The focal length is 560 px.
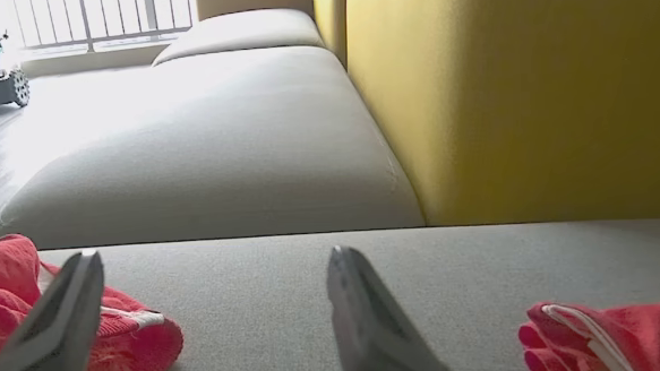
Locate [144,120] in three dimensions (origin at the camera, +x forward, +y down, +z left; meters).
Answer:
(0.935, -0.111, 0.315)

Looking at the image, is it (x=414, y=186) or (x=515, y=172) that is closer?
(x=515, y=172)

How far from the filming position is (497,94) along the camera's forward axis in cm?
58.9

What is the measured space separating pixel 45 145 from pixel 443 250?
193.1cm

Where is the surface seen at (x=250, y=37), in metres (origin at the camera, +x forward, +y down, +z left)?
(1.716, -0.452, 0.236)

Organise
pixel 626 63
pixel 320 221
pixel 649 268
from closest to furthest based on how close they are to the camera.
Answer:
pixel 649 268 < pixel 626 63 < pixel 320 221

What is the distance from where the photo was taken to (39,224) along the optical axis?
65.1 centimetres

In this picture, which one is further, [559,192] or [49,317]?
[559,192]

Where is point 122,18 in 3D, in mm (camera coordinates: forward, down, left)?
(3394, -1064, 1292)

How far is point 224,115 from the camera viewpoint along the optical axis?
0.918 meters

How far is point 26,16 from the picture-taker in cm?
330.5

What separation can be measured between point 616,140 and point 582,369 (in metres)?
0.343

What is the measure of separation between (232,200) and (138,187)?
0.125 metres

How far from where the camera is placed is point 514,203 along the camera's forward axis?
0.620 m

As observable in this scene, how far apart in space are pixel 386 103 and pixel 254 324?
0.629m

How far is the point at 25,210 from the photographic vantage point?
0.665 meters

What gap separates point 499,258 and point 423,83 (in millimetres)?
301

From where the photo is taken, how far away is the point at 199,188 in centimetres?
67.5

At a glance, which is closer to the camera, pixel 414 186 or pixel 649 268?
pixel 649 268

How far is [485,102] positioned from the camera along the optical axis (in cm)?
59.7

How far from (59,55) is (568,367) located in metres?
3.631

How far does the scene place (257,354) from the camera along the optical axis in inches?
13.31

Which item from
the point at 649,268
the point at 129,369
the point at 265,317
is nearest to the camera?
the point at 129,369
